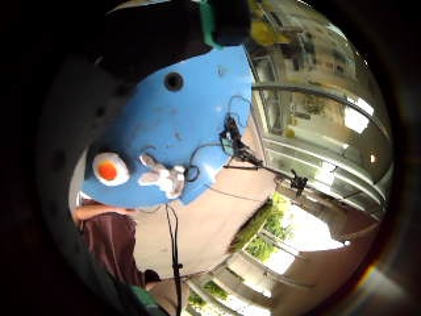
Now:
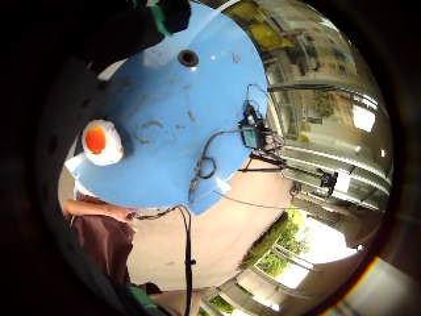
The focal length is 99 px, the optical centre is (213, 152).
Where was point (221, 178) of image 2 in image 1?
[205, 178]
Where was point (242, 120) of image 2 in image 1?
[223, 132]
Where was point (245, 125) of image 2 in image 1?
[224, 139]
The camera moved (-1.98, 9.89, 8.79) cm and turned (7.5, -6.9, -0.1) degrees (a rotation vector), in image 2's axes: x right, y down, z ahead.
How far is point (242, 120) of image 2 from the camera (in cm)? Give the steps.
Match in image 1: (223, 132)
Lens distortion: small
Corrected for the turn = (223, 132) rotated by (-7.5, 6.9, 0.1) degrees = (235, 145)
Disparity in y = 145 - 120 = 25 px
Pixels from centre = 145 - 152 = -7 px
Depth = (focal length * move down - pixels from centre * move ahead) / disparity = (99 * 9.89 - (-7) * 8.79) / 25 = (979.11 - (-61.53)) / 25 = 1040.64 / 25 = 41.6 cm
